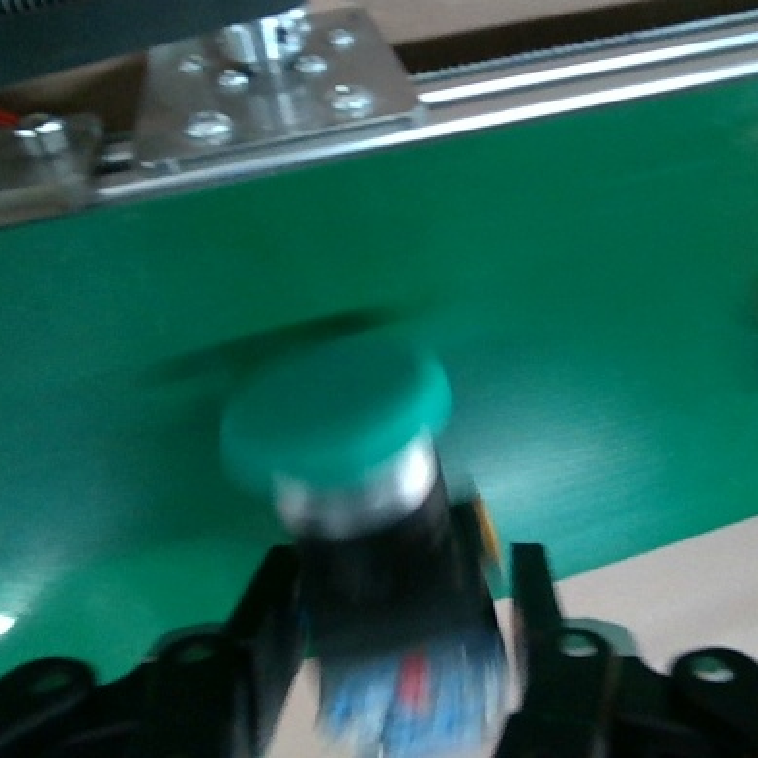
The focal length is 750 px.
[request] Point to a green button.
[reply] (339, 418)
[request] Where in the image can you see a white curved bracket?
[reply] Can't see any white curved bracket
